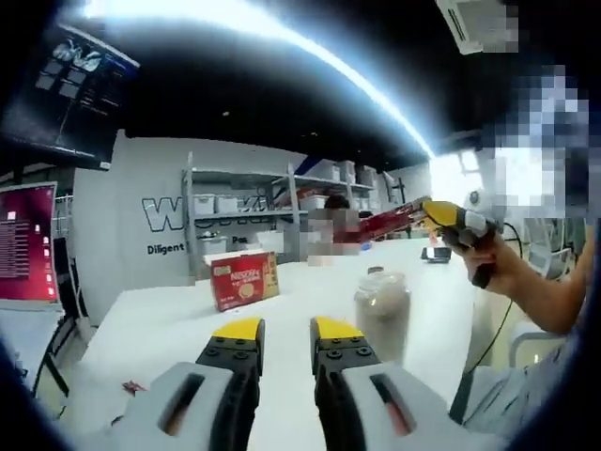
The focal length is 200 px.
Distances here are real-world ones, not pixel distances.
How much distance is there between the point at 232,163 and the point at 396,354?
10.698 feet

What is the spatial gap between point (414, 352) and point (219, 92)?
2.71m

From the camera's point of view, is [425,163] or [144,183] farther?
[425,163]

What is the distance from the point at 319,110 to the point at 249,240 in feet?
7.44

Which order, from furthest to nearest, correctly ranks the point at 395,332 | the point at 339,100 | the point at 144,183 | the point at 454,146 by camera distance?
the point at 454,146 → the point at 339,100 → the point at 144,183 → the point at 395,332

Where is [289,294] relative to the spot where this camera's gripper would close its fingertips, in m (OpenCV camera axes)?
(-0.015, 0.200, 0.594)

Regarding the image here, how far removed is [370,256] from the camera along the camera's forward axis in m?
1.27

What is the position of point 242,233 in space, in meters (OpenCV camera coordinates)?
(-0.807, 0.085, 3.026)

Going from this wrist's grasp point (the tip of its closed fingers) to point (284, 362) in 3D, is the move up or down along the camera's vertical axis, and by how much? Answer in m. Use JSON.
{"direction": "down", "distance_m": 0.195}

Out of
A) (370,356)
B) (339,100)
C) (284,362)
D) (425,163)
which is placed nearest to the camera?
(370,356)

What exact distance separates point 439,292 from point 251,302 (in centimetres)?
62.0

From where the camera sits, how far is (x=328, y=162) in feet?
14.23

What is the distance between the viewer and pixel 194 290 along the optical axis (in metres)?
0.84

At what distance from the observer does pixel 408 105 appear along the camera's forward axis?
2407mm

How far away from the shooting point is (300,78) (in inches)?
75.06

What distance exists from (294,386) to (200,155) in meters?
3.13

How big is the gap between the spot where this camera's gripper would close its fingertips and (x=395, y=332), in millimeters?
165

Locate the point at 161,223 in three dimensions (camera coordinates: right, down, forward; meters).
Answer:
(-1.806, -0.066, 2.244)

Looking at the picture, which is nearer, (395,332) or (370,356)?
(370,356)

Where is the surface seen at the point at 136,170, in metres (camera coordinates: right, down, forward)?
(-2.175, -0.792, 1.999)

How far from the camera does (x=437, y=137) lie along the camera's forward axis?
3.41 m

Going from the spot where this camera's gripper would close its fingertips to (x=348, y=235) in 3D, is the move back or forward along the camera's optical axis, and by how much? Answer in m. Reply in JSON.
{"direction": "forward", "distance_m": 0.061}

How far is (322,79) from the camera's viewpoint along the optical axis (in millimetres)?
1952

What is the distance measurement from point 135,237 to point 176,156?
1.29 metres

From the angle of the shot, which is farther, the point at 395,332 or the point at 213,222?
the point at 213,222

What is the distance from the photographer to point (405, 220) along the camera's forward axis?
7.55 inches

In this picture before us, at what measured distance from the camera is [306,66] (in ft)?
5.58
